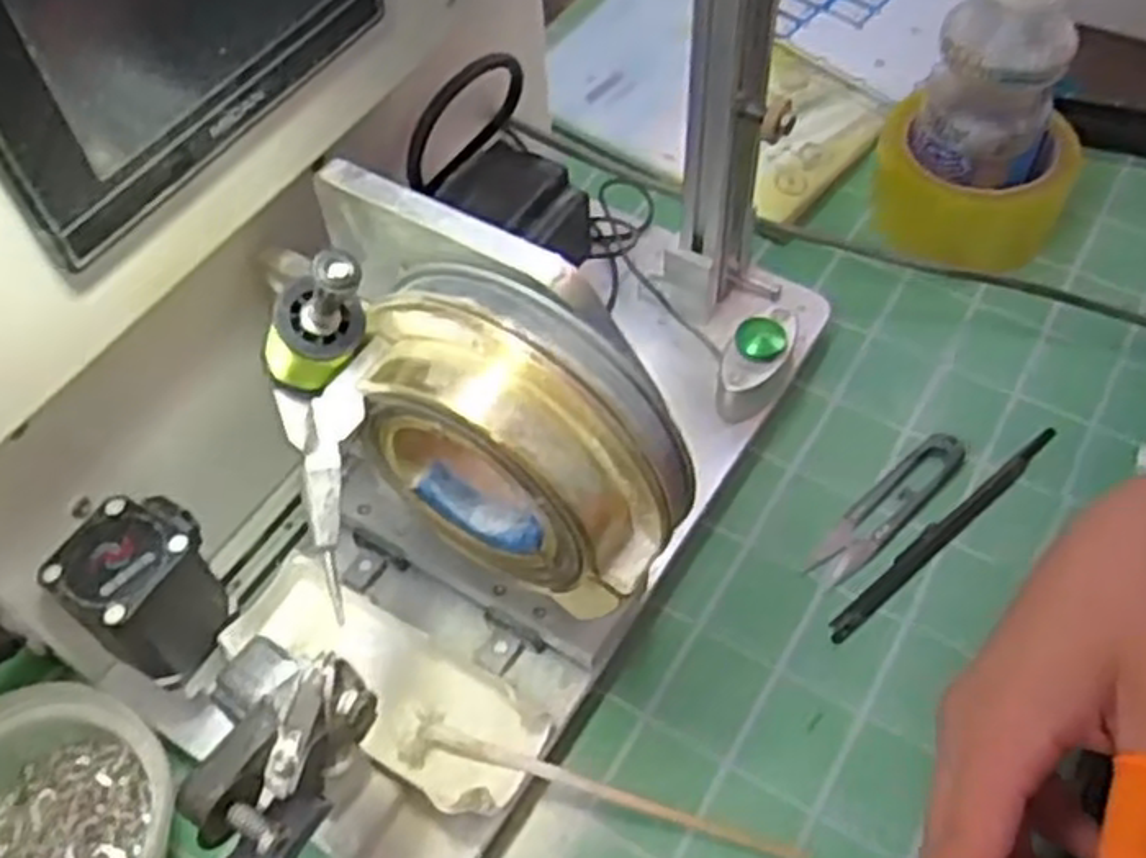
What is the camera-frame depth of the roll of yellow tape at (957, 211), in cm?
57.1
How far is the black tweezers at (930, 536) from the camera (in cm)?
48.5
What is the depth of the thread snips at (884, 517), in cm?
48.9
